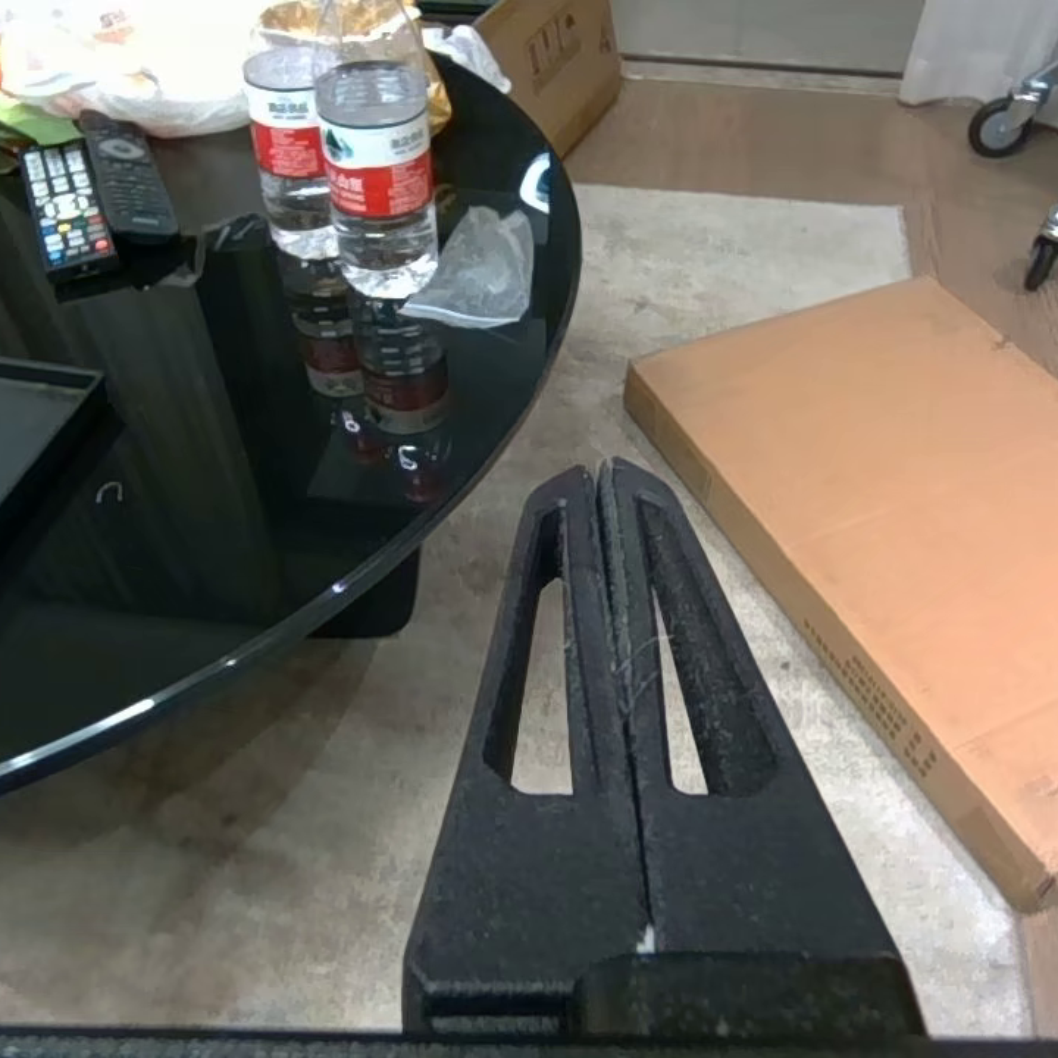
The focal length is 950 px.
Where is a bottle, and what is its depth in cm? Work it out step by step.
Location: (372, 60)
Edges: (323, 152), (428, 145)
Size in pixels = sqrt((428 - 323)**2 + (152 - 145)**2) = 105 px
Real size ~ 6.1 cm
Distance from the camera = focal length * real size / size in pixels = 950 * 6.1 / 105 = 55.2 cm
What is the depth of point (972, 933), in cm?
76.7
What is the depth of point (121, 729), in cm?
41.3
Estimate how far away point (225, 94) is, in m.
0.748
